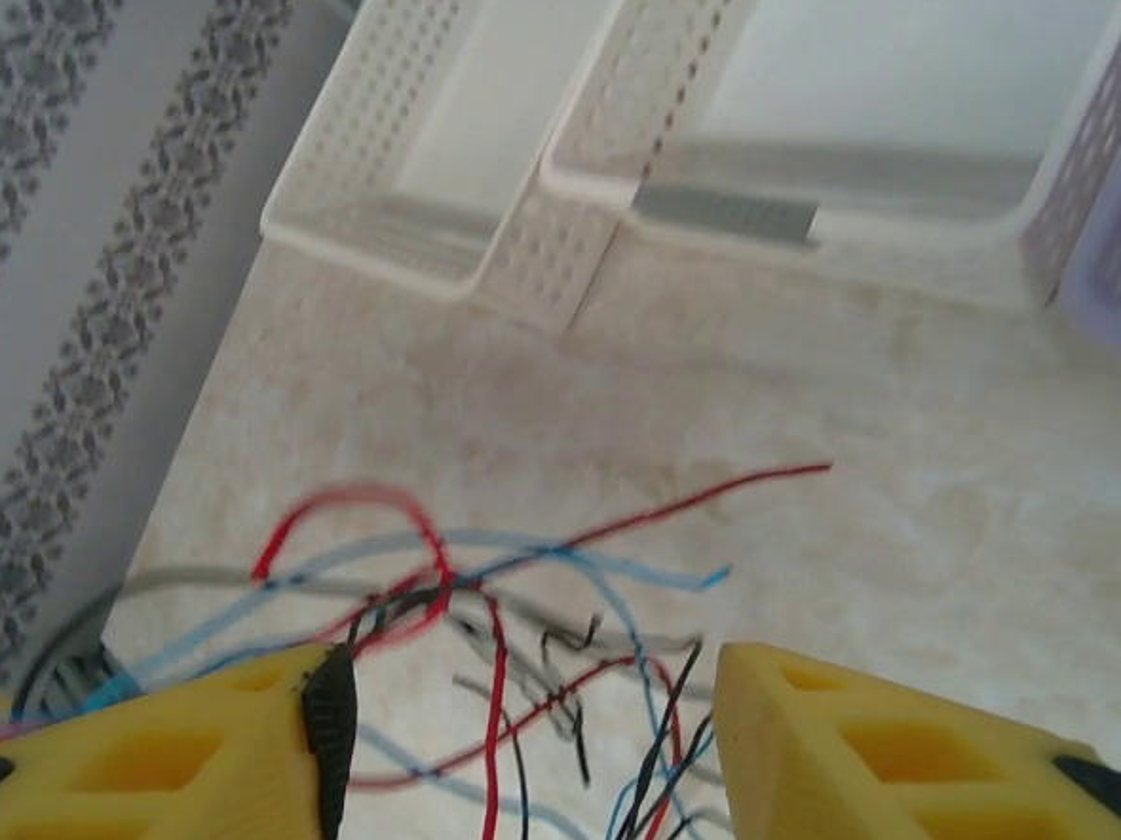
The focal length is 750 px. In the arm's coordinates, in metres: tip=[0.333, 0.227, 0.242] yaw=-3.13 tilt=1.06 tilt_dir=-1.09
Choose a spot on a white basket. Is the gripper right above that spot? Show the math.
White basket: at (873, 103)
Spot straight below the gripper: (951, 720)
Offset right in the picture ~ 0.028 m (as if seen from straight overhead; perspective puts the point's pixel left of the landing spot)
Offset up in the picture ~ 0.260 m
Picture right, in the arm's axes = (cos(yaw), sin(yaw)) = (cos(-3.13), sin(-3.13)) = (-1.000, -0.012)
Picture up, in the arm's axes = (-sin(yaw), cos(yaw)) = (0.012, -1.000)
Move = offset right * picture right + offset up * picture up = 0.028 * (-1.000, -0.012) + 0.260 * (0.012, -1.000) = (-0.025, -0.260) m
Target = tip + move = (0.333, 0.227) + (-0.025, -0.260) = (0.308, -0.033) m
Length of the move = sqrt((-0.025)**2 + (-0.260)**2) = 0.261 m
Lined up (within 0.02 m)? 0.261 >= 0.02, so no
